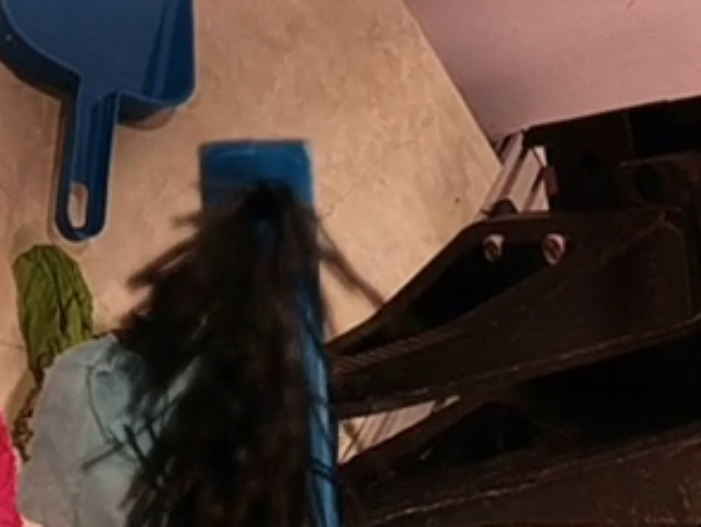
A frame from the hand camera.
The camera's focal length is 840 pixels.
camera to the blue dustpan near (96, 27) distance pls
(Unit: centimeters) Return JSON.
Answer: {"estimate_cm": 39.2}
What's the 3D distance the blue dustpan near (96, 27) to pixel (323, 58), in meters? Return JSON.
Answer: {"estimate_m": 0.193}
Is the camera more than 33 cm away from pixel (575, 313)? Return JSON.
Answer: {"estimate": false}
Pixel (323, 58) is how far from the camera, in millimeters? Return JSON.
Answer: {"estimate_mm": 552}
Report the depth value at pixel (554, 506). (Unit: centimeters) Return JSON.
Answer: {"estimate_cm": 14.9}
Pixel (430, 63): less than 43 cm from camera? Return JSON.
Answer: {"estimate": false}
